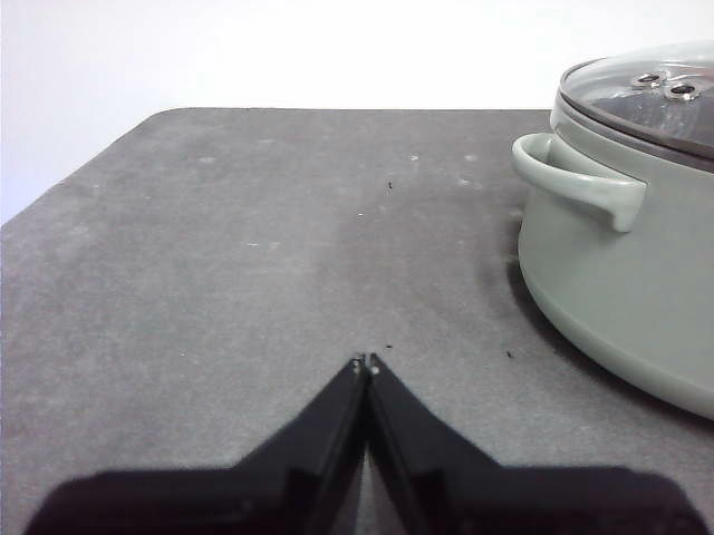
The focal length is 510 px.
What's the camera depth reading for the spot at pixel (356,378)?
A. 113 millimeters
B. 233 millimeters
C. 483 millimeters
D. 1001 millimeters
A
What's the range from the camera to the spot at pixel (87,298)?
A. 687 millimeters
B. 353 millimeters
B
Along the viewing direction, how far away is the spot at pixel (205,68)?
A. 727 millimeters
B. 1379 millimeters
A
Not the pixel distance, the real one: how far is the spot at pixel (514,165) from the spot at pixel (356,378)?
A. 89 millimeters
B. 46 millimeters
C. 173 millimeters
C
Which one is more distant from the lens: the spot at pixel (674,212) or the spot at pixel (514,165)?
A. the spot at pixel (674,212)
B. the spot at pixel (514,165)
B
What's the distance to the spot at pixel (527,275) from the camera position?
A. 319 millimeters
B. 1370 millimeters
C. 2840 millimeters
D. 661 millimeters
A
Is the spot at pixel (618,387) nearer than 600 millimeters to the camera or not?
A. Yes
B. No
A
